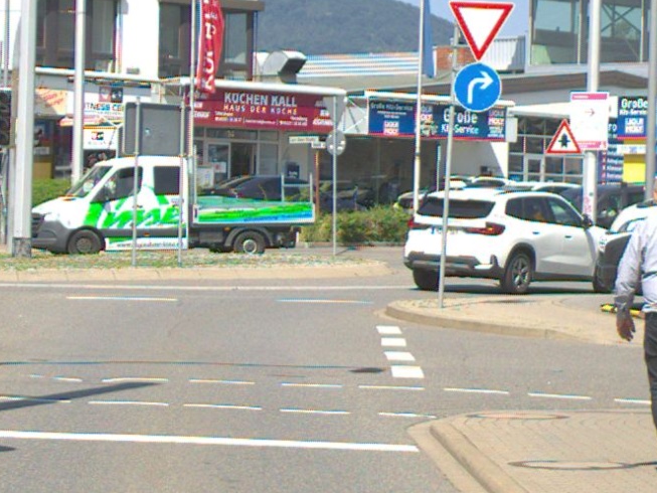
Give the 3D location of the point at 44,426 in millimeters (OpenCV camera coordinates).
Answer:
(-1855, 1165, 22524)

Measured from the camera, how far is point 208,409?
2445 cm

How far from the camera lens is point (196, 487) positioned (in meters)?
18.2

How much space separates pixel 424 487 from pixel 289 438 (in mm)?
3514

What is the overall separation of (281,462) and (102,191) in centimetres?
5420

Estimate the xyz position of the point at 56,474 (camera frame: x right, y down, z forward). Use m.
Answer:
(-1.48, 1.23, 18.71)

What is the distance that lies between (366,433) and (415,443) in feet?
3.35

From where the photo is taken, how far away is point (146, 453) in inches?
802

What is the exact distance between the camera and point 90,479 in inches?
732

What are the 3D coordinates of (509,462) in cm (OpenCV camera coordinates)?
(104, 123, 1977)

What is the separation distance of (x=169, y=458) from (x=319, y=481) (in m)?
1.57

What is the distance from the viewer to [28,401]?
2445 cm

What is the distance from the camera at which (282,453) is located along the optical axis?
2076cm

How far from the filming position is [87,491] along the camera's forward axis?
17894 millimetres

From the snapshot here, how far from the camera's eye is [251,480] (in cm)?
1875

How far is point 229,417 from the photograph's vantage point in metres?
24.1
